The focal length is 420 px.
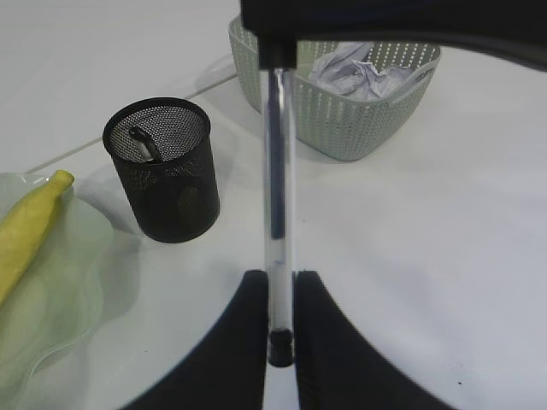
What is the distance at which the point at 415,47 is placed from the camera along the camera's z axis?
45.3cm

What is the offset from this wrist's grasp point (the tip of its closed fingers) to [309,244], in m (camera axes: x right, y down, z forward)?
(0.030, 0.018, 0.264)

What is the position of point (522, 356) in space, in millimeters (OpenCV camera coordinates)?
(187, 125, 319)

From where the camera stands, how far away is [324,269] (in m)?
0.368

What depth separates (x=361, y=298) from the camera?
350mm

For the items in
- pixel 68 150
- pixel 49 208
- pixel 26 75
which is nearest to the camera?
pixel 49 208

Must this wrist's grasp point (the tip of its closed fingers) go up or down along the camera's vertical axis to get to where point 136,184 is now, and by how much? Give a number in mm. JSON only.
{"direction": "up", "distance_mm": 37}

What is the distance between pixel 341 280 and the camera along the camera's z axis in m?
0.360

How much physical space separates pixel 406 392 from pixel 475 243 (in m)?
0.361

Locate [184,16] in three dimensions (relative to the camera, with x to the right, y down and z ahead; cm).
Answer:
(-13.9, -27.0, 65.5)

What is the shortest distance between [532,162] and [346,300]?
27.0 cm

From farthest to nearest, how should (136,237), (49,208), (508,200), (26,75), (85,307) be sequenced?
(26,75)
(508,200)
(136,237)
(49,208)
(85,307)

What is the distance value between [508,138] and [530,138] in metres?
0.025

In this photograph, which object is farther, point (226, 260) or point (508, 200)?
point (508, 200)

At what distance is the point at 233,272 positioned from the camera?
365mm

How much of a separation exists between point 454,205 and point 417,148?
0.273ft

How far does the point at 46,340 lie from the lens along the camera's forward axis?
0.324 metres

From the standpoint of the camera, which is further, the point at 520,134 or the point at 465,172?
the point at 520,134

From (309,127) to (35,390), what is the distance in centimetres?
32.3

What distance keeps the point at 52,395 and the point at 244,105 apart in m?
0.352

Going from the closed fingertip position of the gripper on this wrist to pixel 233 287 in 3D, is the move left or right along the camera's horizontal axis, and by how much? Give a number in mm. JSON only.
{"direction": "left", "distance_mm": 36}

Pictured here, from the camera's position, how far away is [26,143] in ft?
1.537

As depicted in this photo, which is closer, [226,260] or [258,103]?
[226,260]

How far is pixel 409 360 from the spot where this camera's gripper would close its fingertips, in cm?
24.0

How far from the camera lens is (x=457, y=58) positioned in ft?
1.918

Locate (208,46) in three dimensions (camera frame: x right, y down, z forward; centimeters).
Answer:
(-9.3, -20.5, 60.0)

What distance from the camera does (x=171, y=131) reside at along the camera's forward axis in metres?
0.379
